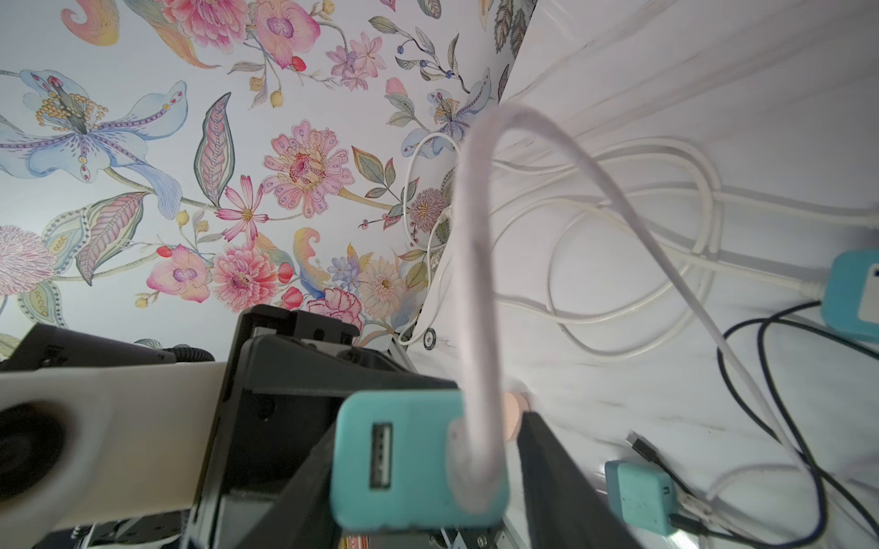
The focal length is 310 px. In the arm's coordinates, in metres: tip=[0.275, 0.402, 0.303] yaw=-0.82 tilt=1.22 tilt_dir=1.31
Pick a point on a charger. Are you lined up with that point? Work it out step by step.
Charger: pixel (404, 465)
Where the gripper would land, going straight down: (733, 434)
Error right in the image: about 0.018 m, after correcting for the viewing angle (in raw pixels, the point is left of the landing spot)
Error up in the image: about -0.004 m
Image right, in the arm's axes = (cos(yaw), sin(yaw)) = (cos(-0.82), sin(-0.82)) = (0.682, -0.731)
Image up, in the arm's axes = (-sin(yaw), cos(yaw)) = (0.731, 0.682)
Move = error right * image right + error up * image up = 0.018 * (0.682, -0.731) + (-0.004) * (0.731, 0.682) = (0.009, -0.016) m
Target = tip + move = (0.275, 0.402) + (0.009, -0.016) = (0.284, 0.386) m
Length of the move = sqrt(0.009^2 + (-0.016)^2) = 0.018 m
Lined up (within 0.02 m)? 0.018 < 0.02, so yes
